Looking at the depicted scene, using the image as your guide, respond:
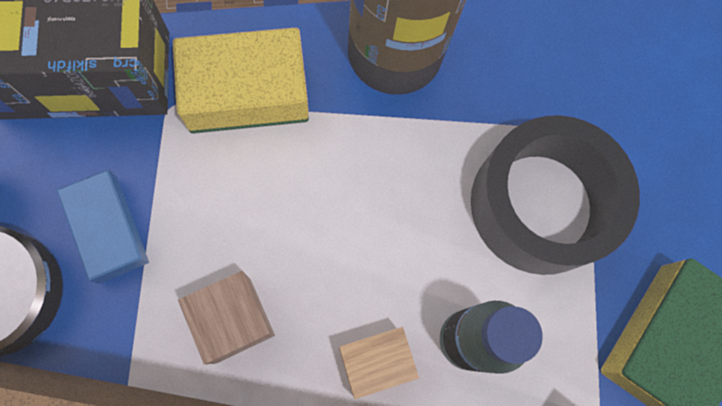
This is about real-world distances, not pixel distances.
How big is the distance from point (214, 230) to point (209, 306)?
0.073 m

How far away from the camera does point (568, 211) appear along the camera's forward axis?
46.1cm

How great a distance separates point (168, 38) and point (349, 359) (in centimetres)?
27.9

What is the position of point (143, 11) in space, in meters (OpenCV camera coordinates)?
(-0.144, -0.127, 0.407)

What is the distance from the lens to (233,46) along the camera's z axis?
0.435 m

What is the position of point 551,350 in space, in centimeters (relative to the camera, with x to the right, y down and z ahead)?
(13.5, 10.5, 43.6)

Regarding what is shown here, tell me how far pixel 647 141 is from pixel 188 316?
0.365 meters

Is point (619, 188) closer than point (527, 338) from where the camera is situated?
No

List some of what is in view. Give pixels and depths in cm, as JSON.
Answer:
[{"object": "bottle", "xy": [491, 337], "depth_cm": 32.6}, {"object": "sponge", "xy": [240, 80], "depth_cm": 42.9}, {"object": "block", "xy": [226, 318], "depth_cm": 38.7}]

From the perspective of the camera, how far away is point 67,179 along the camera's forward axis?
0.449m

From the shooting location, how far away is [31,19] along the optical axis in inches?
15.57

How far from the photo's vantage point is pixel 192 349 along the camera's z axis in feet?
1.389

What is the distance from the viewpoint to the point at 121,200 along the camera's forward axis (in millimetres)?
430

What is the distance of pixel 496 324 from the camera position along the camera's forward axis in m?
0.328

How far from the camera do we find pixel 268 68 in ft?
1.419

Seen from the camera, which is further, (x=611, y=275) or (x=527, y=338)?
(x=611, y=275)

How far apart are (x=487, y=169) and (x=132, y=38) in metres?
0.248

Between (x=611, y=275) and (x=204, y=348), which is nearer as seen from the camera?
(x=204, y=348)
